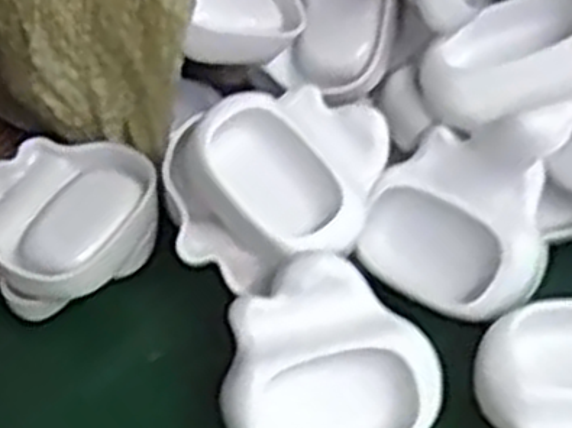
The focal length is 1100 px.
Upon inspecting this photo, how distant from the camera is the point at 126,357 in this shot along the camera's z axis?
0.362 m

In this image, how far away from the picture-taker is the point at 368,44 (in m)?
0.385

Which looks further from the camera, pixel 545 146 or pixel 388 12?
pixel 388 12

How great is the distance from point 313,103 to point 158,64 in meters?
0.054

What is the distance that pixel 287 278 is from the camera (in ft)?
1.080

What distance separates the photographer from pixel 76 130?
1.267 feet

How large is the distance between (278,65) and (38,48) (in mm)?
84

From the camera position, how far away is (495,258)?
355 millimetres

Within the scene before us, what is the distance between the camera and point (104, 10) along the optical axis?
1.171ft

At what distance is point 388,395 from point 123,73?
139mm

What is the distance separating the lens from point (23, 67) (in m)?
0.378

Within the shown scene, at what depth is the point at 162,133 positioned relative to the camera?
0.362m

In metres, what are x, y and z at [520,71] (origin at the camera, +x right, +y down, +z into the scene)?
(0.072, -0.044, 0.357)

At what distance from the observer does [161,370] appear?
0.357 m

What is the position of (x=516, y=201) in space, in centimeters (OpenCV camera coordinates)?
(7.2, -0.4, 35.8)

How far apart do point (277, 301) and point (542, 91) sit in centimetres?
10.7

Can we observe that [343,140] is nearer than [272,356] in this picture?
No

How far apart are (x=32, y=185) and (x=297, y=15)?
0.360ft

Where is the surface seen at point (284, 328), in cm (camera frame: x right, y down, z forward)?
(-0.1, 3.4, 32.5)

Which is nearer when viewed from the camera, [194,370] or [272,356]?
[272,356]

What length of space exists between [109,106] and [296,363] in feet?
0.378
